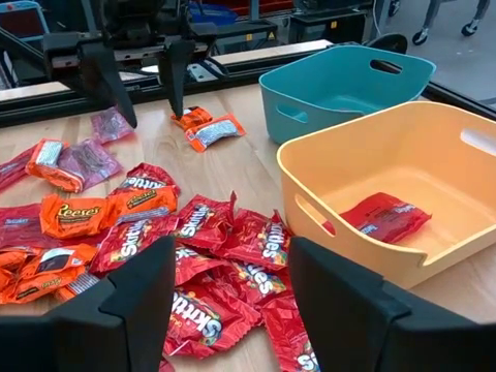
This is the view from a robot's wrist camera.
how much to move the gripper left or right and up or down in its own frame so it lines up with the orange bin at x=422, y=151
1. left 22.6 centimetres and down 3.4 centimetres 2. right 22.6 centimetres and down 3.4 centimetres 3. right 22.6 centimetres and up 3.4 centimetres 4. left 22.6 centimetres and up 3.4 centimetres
2. right 22.6 centimetres and down 3.4 centimetres
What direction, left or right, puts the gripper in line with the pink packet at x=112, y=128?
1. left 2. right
1. left
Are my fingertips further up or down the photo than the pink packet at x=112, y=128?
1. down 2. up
1. down
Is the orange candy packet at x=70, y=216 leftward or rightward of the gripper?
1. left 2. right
1. left
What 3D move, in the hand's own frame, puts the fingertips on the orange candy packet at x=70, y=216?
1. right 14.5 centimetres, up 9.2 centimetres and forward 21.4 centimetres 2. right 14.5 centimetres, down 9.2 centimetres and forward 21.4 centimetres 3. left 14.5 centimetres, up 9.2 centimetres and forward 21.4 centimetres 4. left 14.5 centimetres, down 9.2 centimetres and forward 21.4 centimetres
4. left 14.5 centimetres, down 9.2 centimetres and forward 21.4 centimetres
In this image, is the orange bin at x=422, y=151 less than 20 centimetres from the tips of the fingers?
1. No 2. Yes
1. No
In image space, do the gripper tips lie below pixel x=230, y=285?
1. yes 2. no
2. no
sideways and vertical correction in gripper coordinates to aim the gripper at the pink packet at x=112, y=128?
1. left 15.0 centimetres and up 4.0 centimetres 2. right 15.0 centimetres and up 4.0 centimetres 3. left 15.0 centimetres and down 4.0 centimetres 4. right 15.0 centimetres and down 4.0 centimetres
3. left 15.0 centimetres and down 4.0 centimetres
